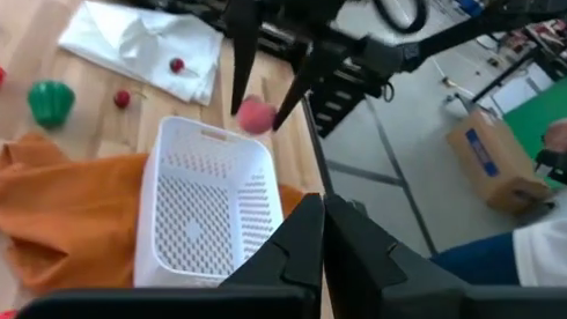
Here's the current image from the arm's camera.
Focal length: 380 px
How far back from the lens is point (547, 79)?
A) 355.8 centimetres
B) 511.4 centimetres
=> A) 355.8 centimetres
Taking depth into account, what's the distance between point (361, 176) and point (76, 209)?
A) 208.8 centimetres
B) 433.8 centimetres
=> A) 208.8 centimetres
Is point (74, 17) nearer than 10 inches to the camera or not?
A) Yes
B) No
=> B) No
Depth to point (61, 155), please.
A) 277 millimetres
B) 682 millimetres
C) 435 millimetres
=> C) 435 millimetres
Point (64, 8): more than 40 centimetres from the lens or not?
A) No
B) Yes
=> B) Yes
